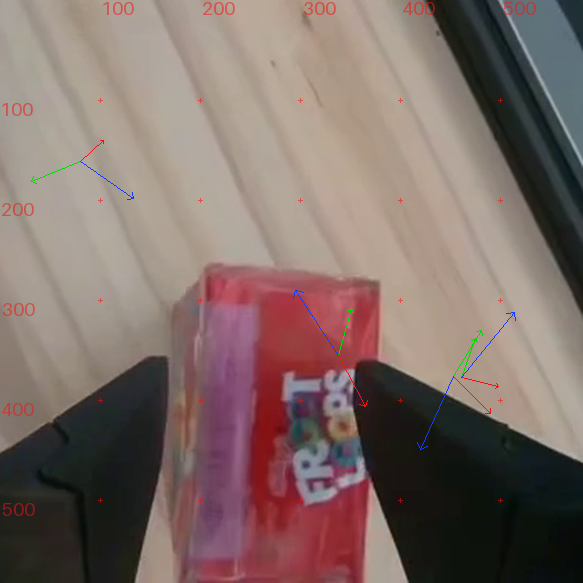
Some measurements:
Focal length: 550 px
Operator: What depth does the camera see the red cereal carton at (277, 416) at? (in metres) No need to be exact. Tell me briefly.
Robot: The depth is 0.12 m.
